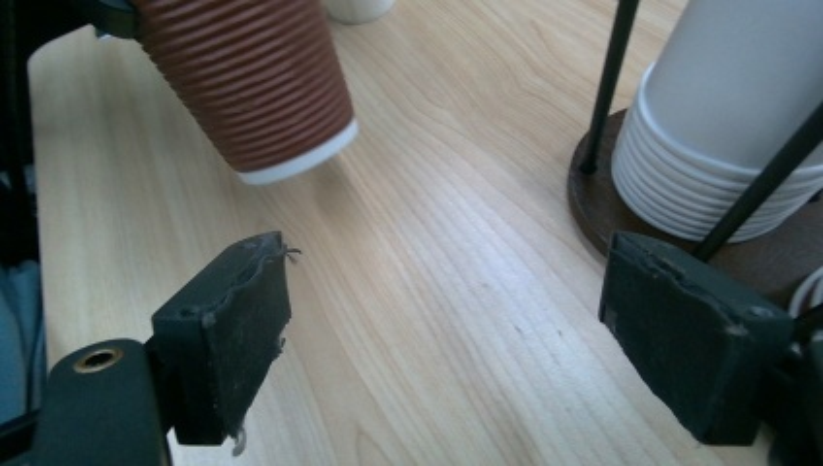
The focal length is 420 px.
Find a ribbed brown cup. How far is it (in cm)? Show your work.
Position in the image: (243, 57)
Edge pixels: (178, 90), (332, 45)
Apparent size = sqrt((332 - 178)^2 + (90 - 45)^2) = 160 px
Actual size ≈ 6.1 cm
Depth = focal length * actual size / apparent size = 420 * 6.1 / 160 = 16.0 cm
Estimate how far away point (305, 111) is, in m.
0.165
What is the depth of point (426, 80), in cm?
28.0
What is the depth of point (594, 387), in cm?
16.9
